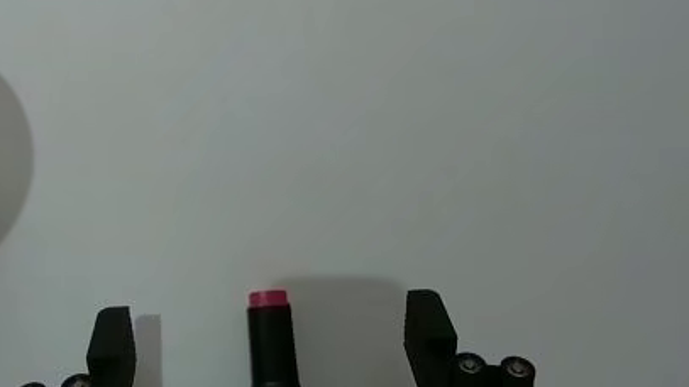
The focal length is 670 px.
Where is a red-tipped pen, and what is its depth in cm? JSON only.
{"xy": [271, 369], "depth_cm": 19.9}
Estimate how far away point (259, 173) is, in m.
0.239
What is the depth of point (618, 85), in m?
0.269
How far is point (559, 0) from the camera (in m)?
0.280
